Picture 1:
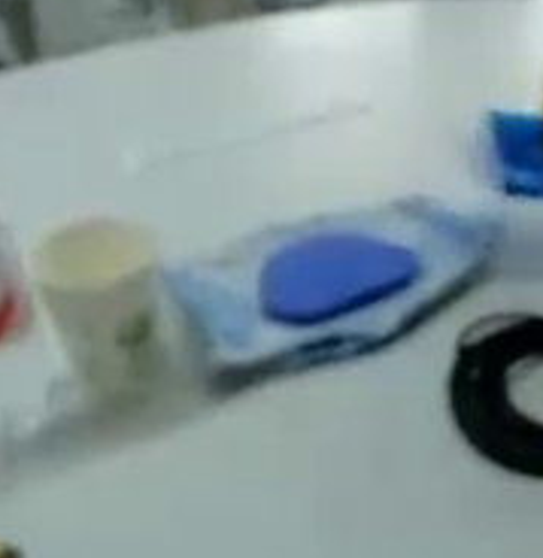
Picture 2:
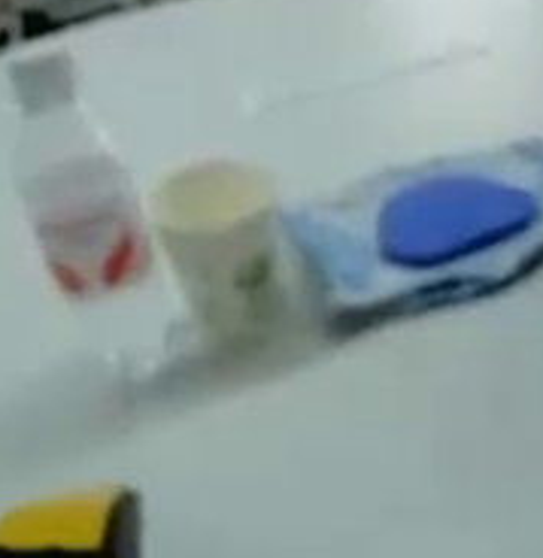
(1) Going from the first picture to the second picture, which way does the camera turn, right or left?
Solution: left
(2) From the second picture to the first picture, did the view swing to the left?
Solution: no
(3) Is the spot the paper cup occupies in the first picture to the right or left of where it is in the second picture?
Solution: left
